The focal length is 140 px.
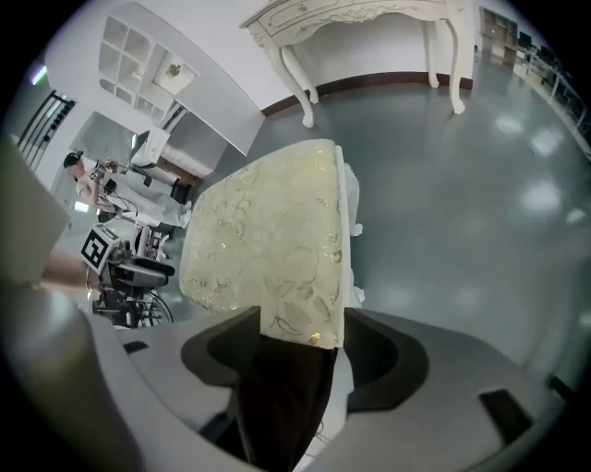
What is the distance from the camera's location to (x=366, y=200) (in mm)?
528

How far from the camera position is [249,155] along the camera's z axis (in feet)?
3.50

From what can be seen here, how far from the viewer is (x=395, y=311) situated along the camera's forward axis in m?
0.39

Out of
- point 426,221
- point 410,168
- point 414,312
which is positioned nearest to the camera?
point 414,312

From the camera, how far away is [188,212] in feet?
4.41

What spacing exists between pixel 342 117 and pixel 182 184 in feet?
7.20

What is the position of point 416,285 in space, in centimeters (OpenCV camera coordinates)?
(39.5, 15.2, 37.9)

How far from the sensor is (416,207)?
0.43 metres

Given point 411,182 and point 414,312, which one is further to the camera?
point 411,182

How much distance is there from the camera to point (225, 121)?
84.8 centimetres

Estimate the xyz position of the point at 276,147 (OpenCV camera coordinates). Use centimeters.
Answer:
(-16.5, -69.2, 91.9)

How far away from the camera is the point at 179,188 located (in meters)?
1.63

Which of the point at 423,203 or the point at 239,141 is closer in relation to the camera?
the point at 423,203

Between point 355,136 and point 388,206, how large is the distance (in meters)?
0.46

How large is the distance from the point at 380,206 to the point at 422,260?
0.25 m

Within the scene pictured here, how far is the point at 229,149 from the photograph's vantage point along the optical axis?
1.35 m

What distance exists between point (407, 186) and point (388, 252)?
28.4 cm
